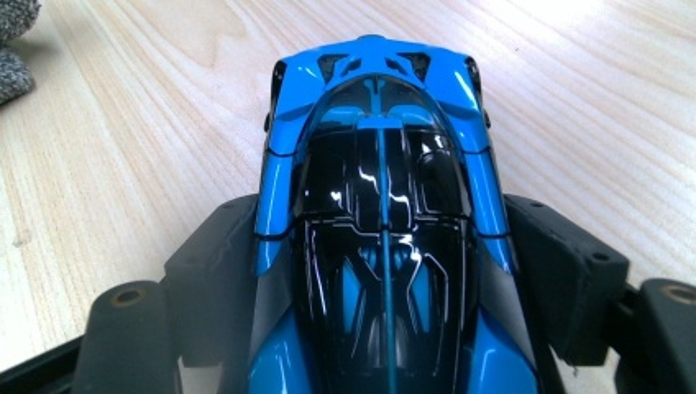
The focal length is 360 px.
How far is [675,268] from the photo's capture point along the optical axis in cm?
10.2

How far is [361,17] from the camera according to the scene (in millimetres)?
169

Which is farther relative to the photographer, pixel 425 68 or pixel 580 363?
pixel 425 68

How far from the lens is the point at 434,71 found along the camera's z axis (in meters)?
0.096

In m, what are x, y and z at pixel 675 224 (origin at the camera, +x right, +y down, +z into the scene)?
(0.101, 0.009, 0.109)

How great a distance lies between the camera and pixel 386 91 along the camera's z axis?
0.088 metres

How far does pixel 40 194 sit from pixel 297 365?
12.3 centimetres

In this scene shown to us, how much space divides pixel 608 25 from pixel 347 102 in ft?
0.482

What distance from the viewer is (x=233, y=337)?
0.232 ft

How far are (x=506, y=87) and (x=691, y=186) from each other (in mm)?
68

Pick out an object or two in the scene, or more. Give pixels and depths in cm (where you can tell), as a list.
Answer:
- car [381,164]: 7.5 cm
- cloth [10,79]

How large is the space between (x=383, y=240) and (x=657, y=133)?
0.404 feet

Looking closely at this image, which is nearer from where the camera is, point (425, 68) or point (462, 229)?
point (462, 229)

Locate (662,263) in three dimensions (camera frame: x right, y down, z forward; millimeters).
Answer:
(92, 20, 103)

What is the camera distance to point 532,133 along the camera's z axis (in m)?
0.129

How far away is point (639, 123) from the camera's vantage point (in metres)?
0.129

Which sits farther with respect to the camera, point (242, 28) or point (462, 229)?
point (242, 28)

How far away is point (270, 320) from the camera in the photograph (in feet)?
0.218
